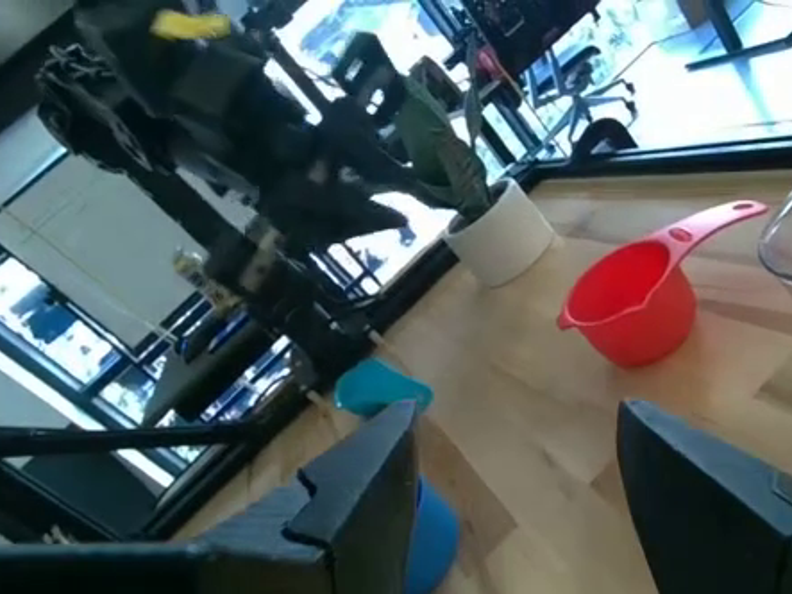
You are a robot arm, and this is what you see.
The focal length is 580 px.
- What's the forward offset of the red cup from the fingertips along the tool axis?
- The red cup: 11.2 in.
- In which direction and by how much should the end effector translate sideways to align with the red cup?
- Should be 3.4 in to the right.
